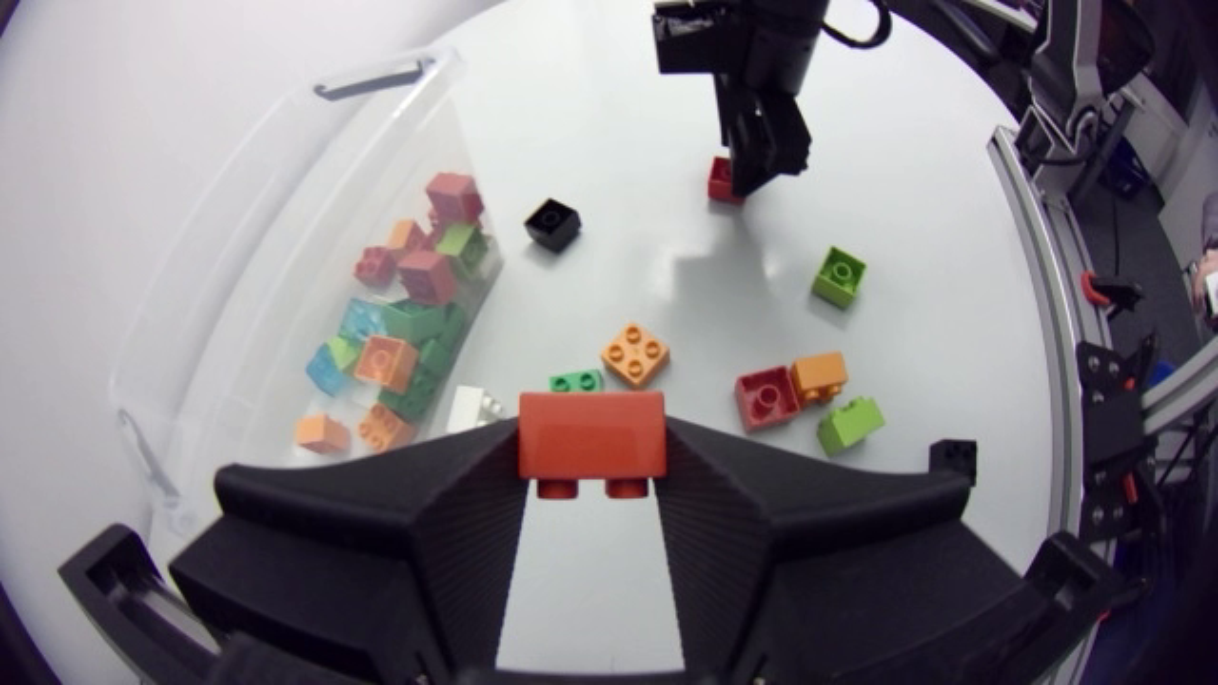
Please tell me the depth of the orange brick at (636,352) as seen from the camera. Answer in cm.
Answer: Approximately 26.5 cm
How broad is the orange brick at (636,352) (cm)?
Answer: Approximately 3.2 cm
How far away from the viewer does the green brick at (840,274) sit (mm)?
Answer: Approximately 269 mm
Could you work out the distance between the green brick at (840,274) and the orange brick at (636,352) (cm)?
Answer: Approximately 15.7 cm
